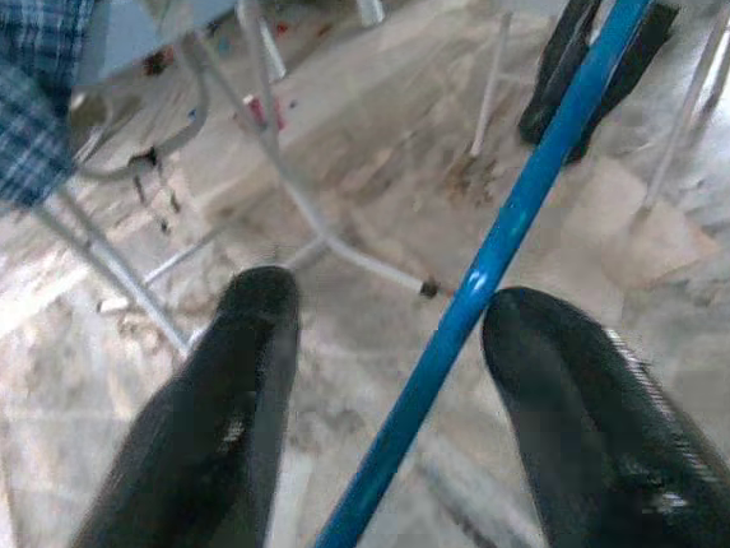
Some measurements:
(1) In terms of distance to the camera, which is greater: the point at (483, 458) or the point at (1, 307)?
Solution: The point at (1, 307).
(2) In terms of distance to the camera, which is greater: the point at (672, 352) or the point at (55, 436)?
Solution: The point at (55, 436).
(3) In terms of distance to the camera, which is greater: the point at (726, 92) or the point at (54, 544)?
Solution: The point at (726, 92).
(4) Along the viewing direction, how far away is the point at (17, 395)? A rough figure will do.
Solution: Approx. 113 cm.
